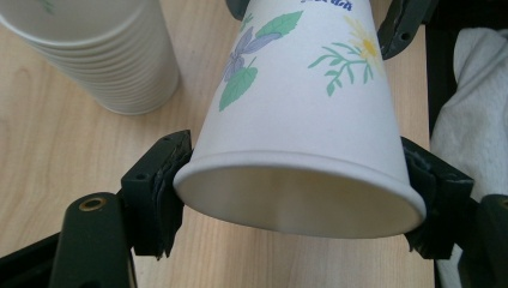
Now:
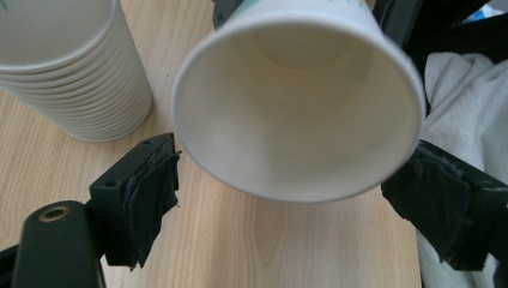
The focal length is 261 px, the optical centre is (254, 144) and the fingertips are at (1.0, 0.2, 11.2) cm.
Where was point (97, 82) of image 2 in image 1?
[128, 60]
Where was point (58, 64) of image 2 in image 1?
[91, 43]
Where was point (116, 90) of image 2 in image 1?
[148, 66]
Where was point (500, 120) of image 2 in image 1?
out of view
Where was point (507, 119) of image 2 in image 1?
out of view
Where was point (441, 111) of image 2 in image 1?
[468, 90]
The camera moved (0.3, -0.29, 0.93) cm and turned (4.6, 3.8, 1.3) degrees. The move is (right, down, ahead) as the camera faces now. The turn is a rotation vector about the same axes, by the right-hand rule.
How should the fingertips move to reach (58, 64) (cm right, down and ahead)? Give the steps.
In image 1: (91, 43)
Lens distortion: too large to triangulate
Depth ~ 10.9 cm
Right of the camera = (x - centre x) * depth / focal length = (58 - 254) * 10.9 / 261 = -8.2 cm
Down from the camera = (y - centre y) * depth / focal length = (64 - 144) * 10.9 / 261 = -3.3 cm
From the fingertips = (right, down, depth) - fingertips = (-8.2, -3.3, 10.9) - (1.0, 0.2, 11.2) = (-9.2, -3.5, -0.3) cm
Would the fingertips close on that exact spot? no
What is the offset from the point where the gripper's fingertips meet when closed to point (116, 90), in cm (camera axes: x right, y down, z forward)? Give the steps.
In image 1: (148, 66)
Lens distortion: small, but the point shifts too little to triangulate reliably
Depth ~ 15.0 cm
Right of the camera = (x - centre x) * depth / focal length = (116 - 254) * 15.0 / 261 = -7.9 cm
Down from the camera = (y - centre y) * depth / focal length = (90 - 144) * 15.0 / 261 = -3.1 cm
From the fingertips = (right, down, depth) - fingertips = (-7.9, -3.1, 15.0) - (1.0, 0.2, 11.2) = (-8.9, -3.3, 3.8) cm
Would the fingertips close on that exact spot? no
